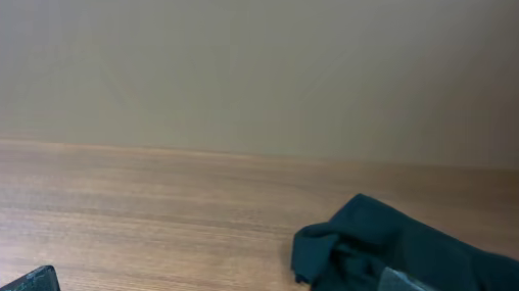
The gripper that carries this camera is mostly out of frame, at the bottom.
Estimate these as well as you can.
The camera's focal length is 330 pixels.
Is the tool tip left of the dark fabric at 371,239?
yes
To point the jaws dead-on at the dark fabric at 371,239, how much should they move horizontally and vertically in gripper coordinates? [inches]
Aligning the claw with the dark fabric at 371,239 in the gripper's frame takes 5.7 in to the right and 5.4 in down.
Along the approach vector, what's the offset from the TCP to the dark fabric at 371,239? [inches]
In the pointing direction, the distance still to close between the jaws and the dark fabric at 371,239 is 7.9 in.
